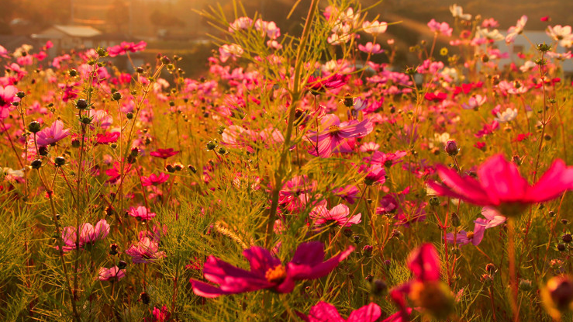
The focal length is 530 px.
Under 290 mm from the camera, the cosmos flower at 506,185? yes
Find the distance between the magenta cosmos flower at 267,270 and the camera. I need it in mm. 307 mm
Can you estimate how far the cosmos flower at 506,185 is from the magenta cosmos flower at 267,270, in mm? 144 mm
